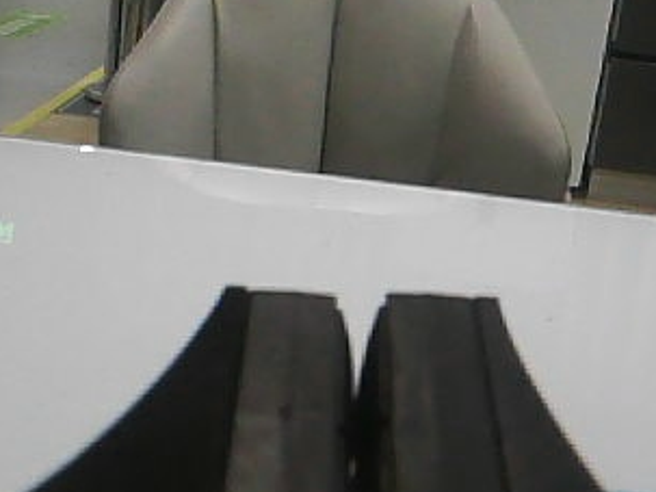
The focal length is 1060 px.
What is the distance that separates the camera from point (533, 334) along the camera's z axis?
2.176ft

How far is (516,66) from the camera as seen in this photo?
1.137 m

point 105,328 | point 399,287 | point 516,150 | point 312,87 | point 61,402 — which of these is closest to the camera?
point 61,402

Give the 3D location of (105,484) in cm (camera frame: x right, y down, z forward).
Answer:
(-1.7, 1.8, 8.3)

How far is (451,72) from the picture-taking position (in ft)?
3.805

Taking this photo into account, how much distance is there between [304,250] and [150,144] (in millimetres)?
379

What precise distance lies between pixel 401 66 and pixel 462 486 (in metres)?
1.113

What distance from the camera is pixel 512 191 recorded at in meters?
1.112

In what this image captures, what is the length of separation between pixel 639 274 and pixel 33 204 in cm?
44.7

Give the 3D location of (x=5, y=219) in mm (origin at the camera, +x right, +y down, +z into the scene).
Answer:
(-224, -19, 753)

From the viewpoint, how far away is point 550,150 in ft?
3.565

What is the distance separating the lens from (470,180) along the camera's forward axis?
3.742ft

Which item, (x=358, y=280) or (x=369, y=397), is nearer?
(x=369, y=397)

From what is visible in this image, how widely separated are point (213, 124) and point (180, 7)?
13.1 centimetres

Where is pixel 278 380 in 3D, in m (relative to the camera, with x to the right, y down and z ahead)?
(-0.005, 0.012, 0.099)

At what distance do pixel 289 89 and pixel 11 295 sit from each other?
0.592m

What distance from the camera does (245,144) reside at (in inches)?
45.90

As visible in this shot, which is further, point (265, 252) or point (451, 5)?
point (451, 5)

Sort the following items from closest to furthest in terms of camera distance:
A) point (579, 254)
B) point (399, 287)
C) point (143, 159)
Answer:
1. point (399, 287)
2. point (579, 254)
3. point (143, 159)

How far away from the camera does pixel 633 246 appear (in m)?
0.838

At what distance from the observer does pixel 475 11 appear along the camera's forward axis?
3.834ft

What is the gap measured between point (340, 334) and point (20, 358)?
1.619 feet

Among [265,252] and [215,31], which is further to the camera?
[215,31]
